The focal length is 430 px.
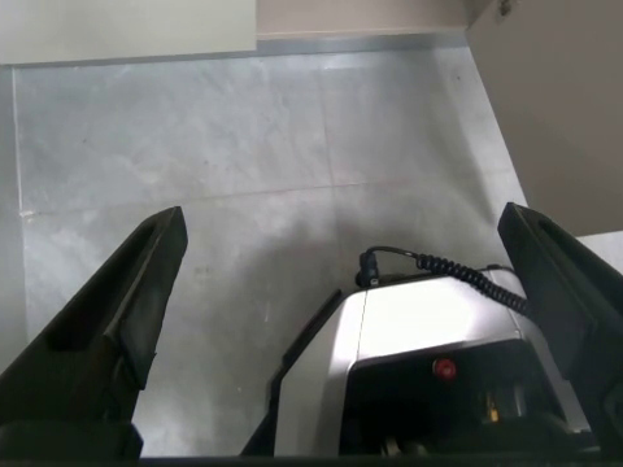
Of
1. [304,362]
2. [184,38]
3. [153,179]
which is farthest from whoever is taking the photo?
[153,179]

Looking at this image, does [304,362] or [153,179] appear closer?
[304,362]

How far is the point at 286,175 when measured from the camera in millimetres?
824

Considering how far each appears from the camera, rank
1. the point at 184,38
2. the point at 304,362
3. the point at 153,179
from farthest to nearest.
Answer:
the point at 153,179 → the point at 184,38 → the point at 304,362

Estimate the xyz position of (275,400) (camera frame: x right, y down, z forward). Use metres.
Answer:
(-0.046, 0.213, 0.535)

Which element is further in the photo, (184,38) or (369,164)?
(369,164)

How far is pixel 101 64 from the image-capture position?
807 mm

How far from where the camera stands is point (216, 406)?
757 mm

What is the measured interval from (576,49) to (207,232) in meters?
0.65

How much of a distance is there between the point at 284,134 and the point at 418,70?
31.5 cm

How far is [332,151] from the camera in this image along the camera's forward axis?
0.84 metres

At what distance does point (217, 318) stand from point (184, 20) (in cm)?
50.1

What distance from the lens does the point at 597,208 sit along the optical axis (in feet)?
1.99

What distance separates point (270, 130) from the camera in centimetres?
83.2

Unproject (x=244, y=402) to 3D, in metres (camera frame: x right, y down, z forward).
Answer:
(-0.122, 0.308, 0.763)

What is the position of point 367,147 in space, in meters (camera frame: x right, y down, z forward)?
(0.112, -0.173, 0.850)

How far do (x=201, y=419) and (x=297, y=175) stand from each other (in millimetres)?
484

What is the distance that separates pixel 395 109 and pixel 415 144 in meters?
0.08

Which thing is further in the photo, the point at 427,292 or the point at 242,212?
the point at 242,212

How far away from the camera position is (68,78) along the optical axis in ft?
2.61

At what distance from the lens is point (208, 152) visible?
813 mm

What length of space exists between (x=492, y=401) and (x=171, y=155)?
0.68m

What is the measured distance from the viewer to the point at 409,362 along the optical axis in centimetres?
55.1
